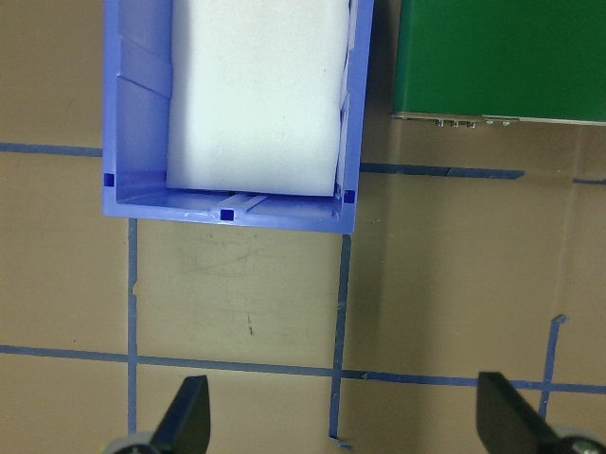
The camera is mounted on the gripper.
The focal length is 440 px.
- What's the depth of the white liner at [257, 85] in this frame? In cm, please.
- 43.2 centimetres
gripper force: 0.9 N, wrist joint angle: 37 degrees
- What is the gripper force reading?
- 0.9 N
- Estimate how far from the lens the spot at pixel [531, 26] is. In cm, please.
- 37.4 centimetres
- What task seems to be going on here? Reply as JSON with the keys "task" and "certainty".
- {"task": "picking something up from or placing something into a bin on a taped work surface", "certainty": "low"}
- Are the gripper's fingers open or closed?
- Open, with a wide gap
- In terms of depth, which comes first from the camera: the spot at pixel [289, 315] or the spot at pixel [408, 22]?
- the spot at pixel [408, 22]
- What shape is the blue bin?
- The blue bin looks rectangular, with straight sides.
